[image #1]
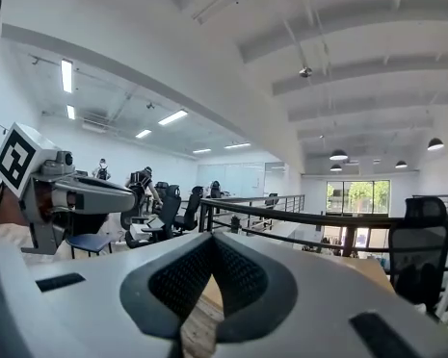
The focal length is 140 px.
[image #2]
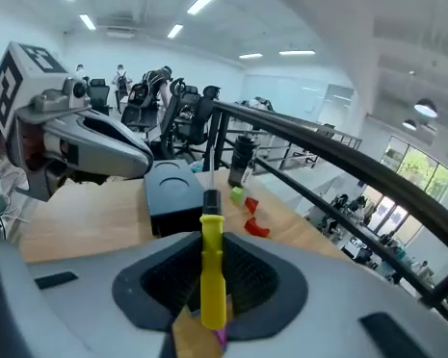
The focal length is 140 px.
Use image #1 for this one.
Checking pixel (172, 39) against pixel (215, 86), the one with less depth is pixel (172, 39).
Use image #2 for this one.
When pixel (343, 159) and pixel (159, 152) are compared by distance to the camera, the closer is pixel (343, 159).
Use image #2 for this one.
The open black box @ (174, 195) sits 0.35m from the camera.
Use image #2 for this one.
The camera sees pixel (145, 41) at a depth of 3.58m.
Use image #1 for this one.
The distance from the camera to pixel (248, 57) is 2.20m.
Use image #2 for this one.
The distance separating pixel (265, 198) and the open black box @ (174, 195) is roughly 0.35m.
